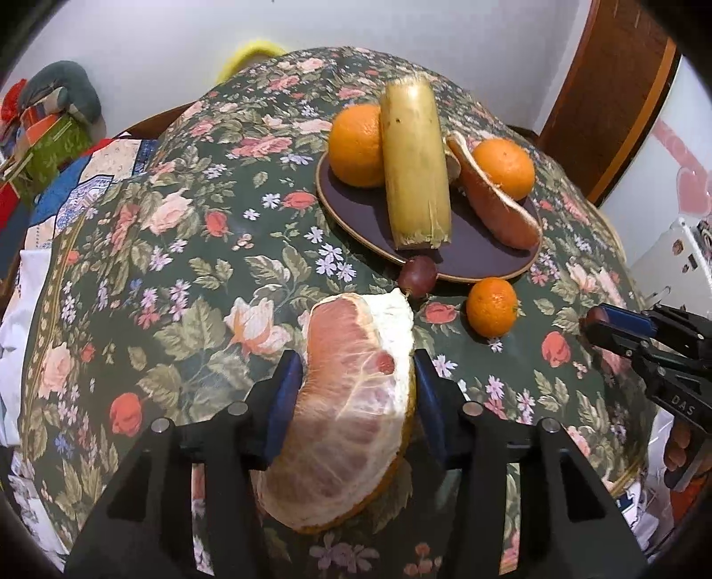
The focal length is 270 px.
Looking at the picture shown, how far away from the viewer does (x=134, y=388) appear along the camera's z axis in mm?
102

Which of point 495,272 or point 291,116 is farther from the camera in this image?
point 291,116

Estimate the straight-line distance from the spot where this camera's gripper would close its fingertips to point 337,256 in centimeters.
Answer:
6.8

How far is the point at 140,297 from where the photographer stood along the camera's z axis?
128 mm

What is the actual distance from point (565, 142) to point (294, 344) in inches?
93.71

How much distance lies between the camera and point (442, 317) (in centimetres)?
15.4

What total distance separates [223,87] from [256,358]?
57.9cm

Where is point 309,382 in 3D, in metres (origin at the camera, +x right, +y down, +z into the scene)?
(-0.020, 0.040, 0.110)

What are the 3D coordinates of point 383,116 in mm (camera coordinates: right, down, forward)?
(16, -102, 141)

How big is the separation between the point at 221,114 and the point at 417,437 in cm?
50.0

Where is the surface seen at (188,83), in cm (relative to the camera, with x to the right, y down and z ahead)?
(-81.8, -98.9, 86.0)

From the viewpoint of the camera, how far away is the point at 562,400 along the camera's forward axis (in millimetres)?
120

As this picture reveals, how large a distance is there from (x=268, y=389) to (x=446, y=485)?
9.0 centimetres

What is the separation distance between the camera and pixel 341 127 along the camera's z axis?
0.544ft

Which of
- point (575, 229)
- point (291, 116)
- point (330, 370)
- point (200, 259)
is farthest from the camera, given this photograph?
point (291, 116)

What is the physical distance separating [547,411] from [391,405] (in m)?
0.103

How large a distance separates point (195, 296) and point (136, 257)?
0.072 metres

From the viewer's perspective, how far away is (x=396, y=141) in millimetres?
140

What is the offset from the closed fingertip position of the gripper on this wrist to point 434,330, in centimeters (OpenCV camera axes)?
(4.4, -1.0, 1.8)

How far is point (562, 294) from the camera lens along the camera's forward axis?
17.0cm

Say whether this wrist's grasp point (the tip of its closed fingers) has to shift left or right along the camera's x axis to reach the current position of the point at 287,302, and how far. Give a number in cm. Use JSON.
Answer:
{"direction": "left", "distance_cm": 3.8}

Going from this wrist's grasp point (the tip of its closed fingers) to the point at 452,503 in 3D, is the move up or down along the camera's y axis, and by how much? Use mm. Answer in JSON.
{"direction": "down", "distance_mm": 63}

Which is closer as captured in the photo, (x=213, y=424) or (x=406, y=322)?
(x=213, y=424)

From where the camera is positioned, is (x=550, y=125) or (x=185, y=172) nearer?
(x=185, y=172)

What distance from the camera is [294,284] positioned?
0.153 meters

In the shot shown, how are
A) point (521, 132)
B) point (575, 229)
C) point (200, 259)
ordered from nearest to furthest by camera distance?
point (200, 259)
point (575, 229)
point (521, 132)

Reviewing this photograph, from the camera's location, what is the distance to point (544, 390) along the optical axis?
126 mm
